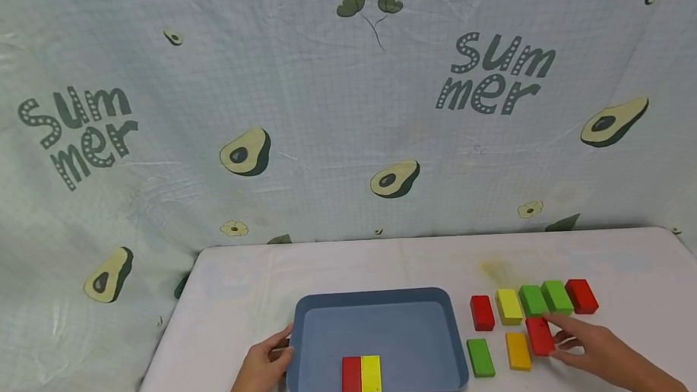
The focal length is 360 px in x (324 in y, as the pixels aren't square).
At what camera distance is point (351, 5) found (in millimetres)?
482

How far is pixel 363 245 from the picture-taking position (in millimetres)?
787

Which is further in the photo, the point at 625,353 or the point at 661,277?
the point at 661,277

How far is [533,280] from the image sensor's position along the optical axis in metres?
0.647

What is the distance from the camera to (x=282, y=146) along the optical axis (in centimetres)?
61.9

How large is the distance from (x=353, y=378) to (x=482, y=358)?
8.00 inches

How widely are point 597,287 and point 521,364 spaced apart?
0.223 meters

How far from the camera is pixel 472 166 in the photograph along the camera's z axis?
0.660 m

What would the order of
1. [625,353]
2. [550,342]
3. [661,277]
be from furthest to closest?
[661,277] > [550,342] > [625,353]

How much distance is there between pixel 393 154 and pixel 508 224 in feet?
1.079

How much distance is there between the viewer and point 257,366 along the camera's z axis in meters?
0.505

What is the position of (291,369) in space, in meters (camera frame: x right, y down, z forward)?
(-0.092, 0.313, 0.582)

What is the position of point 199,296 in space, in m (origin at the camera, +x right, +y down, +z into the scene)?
(-0.285, 0.215, 0.696)

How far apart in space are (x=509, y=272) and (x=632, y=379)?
268 mm

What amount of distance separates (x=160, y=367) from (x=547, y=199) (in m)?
0.782

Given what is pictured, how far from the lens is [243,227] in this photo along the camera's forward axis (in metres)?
0.755

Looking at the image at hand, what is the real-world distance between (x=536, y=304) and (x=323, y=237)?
0.429 meters

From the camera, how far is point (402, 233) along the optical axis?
0.782 m

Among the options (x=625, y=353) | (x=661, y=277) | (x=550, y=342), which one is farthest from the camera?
(x=661, y=277)

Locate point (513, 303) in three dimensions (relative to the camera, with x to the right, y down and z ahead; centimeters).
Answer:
(28.2, 20.4, 61.0)

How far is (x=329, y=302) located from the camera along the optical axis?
2.144 ft

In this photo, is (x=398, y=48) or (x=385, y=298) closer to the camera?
(x=398, y=48)

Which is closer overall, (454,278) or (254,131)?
(254,131)
